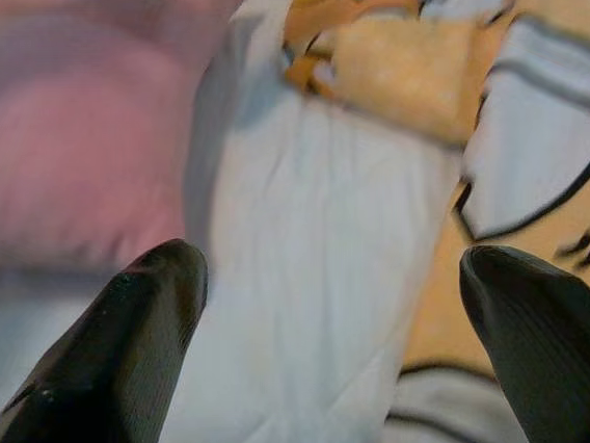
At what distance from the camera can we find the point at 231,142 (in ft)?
1.212

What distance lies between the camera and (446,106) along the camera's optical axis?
30.5 cm

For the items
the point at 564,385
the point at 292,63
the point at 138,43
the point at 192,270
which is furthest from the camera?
the point at 292,63

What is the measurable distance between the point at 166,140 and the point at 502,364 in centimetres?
24.2

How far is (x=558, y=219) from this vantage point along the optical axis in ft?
0.733

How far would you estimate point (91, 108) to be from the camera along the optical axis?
0.838 feet

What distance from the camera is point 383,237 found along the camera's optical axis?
280 millimetres

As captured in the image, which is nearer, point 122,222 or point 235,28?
point 122,222

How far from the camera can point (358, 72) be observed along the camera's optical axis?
351 mm

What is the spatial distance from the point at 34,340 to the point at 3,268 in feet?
0.236

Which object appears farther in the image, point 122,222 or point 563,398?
point 122,222

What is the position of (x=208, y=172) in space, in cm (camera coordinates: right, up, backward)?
(-7.3, 4.1, -35.1)

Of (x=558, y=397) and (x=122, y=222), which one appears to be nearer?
(x=558, y=397)

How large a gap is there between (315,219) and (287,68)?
0.616ft

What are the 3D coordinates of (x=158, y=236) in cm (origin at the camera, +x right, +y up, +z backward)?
(-8.0, -0.9, -24.7)

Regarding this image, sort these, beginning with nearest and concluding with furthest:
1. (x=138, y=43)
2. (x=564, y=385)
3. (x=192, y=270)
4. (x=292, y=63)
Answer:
(x=564, y=385) < (x=192, y=270) < (x=138, y=43) < (x=292, y=63)

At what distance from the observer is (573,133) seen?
24.0 centimetres

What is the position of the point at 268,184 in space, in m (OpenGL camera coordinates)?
(-0.021, 0.029, -0.330)

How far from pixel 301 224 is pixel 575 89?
192 mm

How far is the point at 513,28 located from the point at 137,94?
0.852ft

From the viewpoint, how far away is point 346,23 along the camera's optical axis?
42.1 centimetres

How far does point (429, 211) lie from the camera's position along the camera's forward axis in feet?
0.922

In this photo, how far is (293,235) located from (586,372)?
0.784 ft
